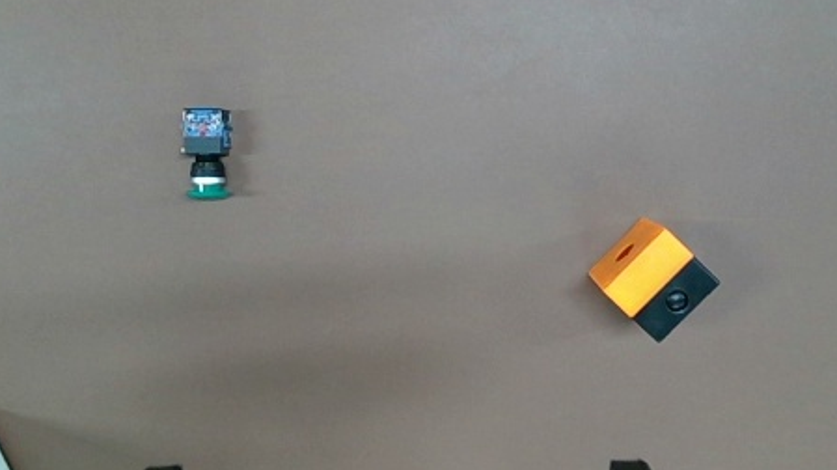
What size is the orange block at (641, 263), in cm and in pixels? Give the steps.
Real span ~ 7.2 cm
Opposite edges: (608, 297), (671, 234)
Span in pixels = sqrt((671 - 608)**2 + (297 - 234)**2) = 89 px
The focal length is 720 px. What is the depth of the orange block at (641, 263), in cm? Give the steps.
Depth = focal length * real span / span in pixels = 720 * 7.2 / 89 = 58.2 cm
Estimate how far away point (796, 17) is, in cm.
62.7
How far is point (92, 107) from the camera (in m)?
0.650
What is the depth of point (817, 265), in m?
0.654
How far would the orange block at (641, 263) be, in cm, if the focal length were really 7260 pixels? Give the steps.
Depth = focal length * real span / span in pixels = 7260 * 7.2 / 89 = 587.3 cm
